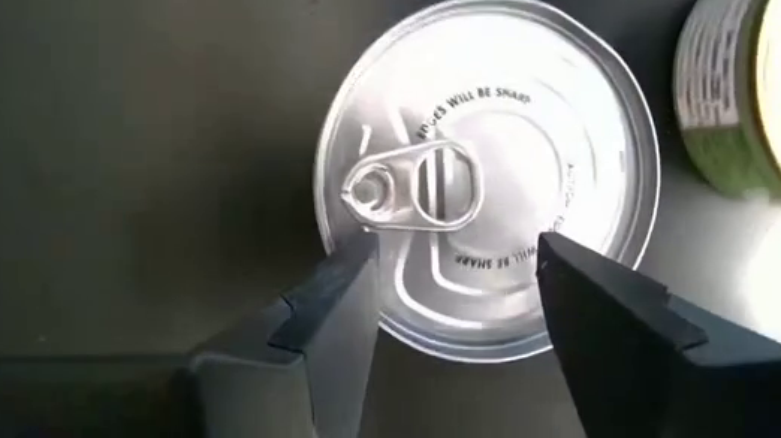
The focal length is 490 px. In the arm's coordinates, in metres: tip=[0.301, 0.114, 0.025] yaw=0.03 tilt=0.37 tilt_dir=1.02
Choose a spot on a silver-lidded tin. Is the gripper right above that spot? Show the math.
Silver-lidded tin: at (488, 178)
Spot straight below the gripper: (464, 249)
Gap right in the image ≈ 0.005 m
Gap up in the image ≈ 0.017 m
Image right, in the arm's axes = (cos(yaw), sin(yaw)) = (cos(0.03), sin(0.03)) = (1.000, 0.030)
Image up, in the arm's axes = (-sin(yaw), cos(yaw)) = (-0.030, 1.000)
Move = gap right × image right + gap up × image up = 0.005 × (1.000, 0.030) + 0.017 × (-0.030, 1.000) = (0.004, 0.017) m
Target = tip + move = (0.301, 0.114) + (0.004, 0.017) = (0.305, 0.131) m
Length of the move = √(0.004² + 0.017²) = 0.017 m
Lined up (within 0.02 m)? 0.017 < 0.02, so yes
